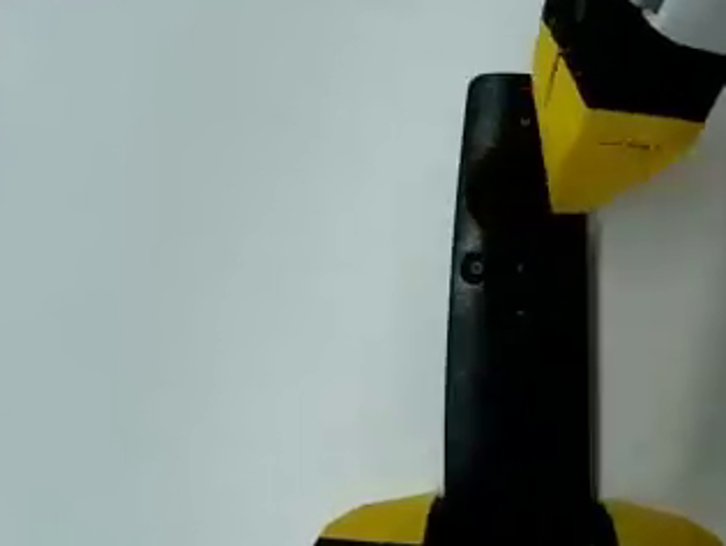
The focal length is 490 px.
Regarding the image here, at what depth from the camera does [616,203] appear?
0.446ft

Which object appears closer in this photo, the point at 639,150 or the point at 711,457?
the point at 639,150

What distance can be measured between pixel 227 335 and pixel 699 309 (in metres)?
0.156

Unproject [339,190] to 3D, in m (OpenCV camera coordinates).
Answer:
(-0.009, -0.028, 0.170)

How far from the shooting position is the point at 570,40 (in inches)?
3.43

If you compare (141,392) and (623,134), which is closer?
(623,134)

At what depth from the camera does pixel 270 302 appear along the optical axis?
167 millimetres

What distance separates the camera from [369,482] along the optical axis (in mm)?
139

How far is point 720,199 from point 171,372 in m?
0.203

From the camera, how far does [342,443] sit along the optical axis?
0.145m

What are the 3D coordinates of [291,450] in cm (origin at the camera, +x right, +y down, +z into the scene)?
(-2.6, 5.6, 15.0)

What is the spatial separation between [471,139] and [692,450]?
0.115 meters

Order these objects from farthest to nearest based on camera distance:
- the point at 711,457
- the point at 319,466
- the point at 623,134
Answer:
1. the point at 319,466
2. the point at 711,457
3. the point at 623,134

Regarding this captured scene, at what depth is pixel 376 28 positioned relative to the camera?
18.9 centimetres

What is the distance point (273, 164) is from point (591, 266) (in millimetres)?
121

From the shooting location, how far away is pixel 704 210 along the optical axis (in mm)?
125

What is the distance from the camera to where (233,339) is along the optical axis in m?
0.168

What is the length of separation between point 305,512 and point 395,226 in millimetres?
97

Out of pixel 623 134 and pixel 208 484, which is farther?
pixel 208 484

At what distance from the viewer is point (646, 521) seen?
0.263 feet

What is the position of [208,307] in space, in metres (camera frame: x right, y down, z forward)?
(-0.058, 0.013, 0.175)

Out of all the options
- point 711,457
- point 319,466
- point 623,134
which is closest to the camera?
point 623,134

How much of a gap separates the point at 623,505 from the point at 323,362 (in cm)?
9.7
